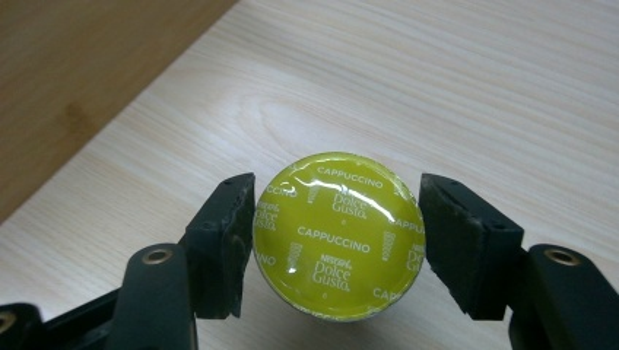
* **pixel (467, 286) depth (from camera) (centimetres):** 7
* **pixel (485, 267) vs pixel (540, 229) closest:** pixel (485, 267)
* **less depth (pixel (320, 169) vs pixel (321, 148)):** pixel (320, 169)
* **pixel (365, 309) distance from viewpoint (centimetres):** 8
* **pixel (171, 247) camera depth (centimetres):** 7
